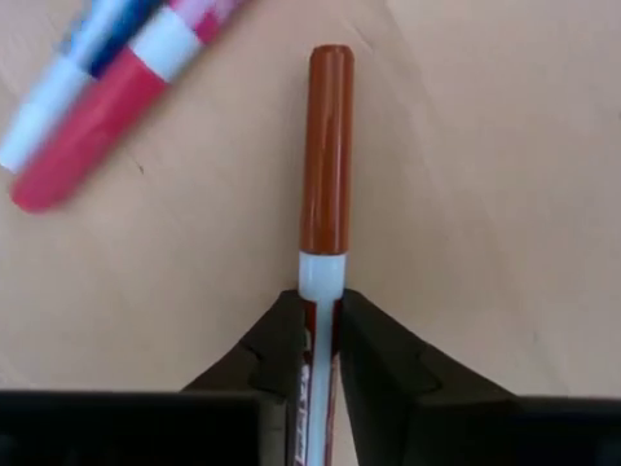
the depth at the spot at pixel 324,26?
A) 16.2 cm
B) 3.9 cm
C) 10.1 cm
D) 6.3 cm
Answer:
C
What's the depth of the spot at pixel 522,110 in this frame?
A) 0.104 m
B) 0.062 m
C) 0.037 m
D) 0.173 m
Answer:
A
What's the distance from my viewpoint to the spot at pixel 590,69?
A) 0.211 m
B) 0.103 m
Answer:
B
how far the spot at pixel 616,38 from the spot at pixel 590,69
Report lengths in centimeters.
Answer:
0.9 cm
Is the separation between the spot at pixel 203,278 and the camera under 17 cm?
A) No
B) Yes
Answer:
B
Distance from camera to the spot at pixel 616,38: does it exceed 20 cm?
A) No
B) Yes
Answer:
A
